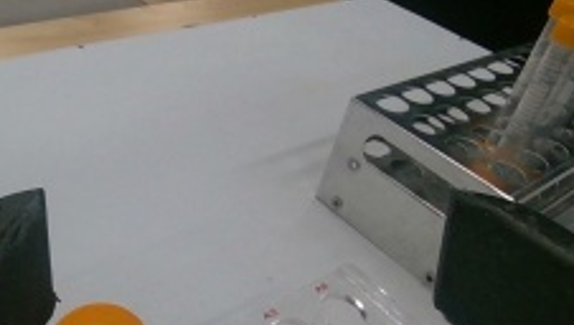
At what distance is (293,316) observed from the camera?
186mm

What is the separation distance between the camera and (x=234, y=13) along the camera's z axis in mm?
627

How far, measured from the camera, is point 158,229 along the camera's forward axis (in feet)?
0.99

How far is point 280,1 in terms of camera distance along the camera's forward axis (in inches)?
27.21

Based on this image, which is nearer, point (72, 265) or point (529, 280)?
point (529, 280)

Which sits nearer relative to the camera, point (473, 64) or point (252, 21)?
point (473, 64)

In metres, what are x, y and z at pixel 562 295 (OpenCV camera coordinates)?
(0.037, 0.018, 0.081)

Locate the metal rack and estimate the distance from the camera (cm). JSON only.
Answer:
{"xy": [410, 158], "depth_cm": 32.2}

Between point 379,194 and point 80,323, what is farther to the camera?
point 379,194

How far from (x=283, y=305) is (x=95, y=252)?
133mm

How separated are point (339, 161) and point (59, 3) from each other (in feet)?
6.90

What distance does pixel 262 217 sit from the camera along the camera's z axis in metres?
0.33

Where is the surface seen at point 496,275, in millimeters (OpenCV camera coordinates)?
(32, 18, 93)

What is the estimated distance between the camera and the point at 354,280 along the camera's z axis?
206 millimetres

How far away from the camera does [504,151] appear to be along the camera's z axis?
307 mm

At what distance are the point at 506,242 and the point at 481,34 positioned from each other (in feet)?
4.32

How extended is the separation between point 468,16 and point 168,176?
3.750 ft

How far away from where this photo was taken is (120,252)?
0.922 ft
